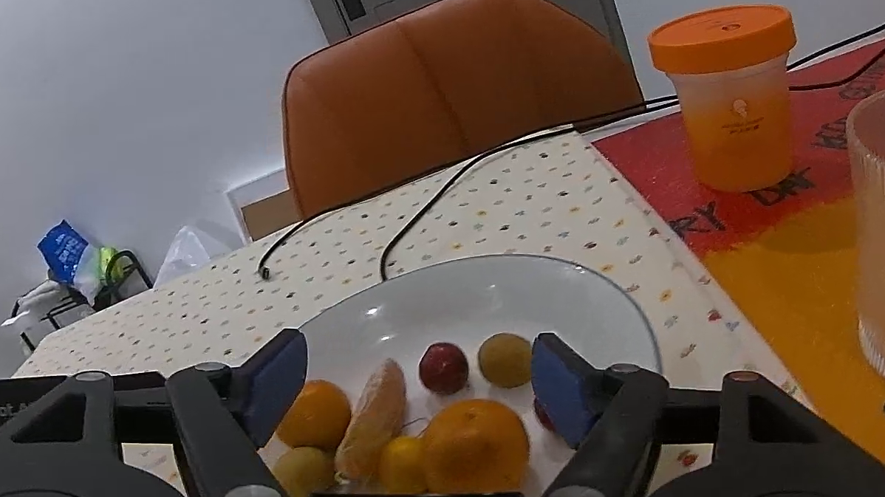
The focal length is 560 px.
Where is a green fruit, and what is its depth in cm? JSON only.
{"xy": [504, 356], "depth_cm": 23.8}
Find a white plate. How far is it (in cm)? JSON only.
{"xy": [467, 300], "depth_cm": 28.7}
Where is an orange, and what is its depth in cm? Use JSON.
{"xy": [476, 443], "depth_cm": 18.2}
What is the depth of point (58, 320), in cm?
183.4
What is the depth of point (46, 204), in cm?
179.4
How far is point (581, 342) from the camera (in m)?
0.23
